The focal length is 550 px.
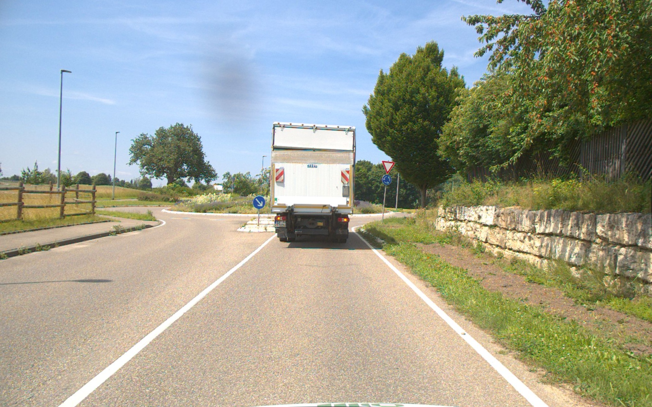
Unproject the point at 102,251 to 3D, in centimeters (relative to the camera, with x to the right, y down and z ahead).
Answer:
(-604, 128, 1444)

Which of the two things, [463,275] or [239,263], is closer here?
[463,275]

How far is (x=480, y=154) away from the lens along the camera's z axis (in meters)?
20.9

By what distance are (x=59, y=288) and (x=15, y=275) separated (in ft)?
6.20

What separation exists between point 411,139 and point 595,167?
1848 cm

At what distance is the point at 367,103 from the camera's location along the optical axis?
1383 inches

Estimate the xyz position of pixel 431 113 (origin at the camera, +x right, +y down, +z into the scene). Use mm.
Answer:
(5792, -4806, 31870)

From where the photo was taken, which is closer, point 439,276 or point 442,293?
point 442,293

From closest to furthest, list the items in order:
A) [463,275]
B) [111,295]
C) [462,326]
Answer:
1. [462,326]
2. [111,295]
3. [463,275]

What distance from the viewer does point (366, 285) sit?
9.66 metres

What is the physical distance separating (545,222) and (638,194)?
2.99 meters

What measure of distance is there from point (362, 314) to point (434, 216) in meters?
17.4

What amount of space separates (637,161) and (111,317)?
1138cm

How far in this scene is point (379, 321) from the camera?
22.4 ft

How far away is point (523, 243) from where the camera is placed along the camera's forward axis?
13.5m

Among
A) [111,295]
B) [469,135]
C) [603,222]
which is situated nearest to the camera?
[111,295]

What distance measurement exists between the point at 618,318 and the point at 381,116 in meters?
26.6

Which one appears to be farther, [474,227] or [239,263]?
[474,227]

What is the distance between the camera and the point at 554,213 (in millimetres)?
11860

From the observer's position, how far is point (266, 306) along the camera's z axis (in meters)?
7.62

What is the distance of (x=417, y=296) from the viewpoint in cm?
871

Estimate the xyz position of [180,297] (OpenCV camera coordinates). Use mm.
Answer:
(-2227, 1380, 8101)

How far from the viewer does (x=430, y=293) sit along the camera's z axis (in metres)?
9.04
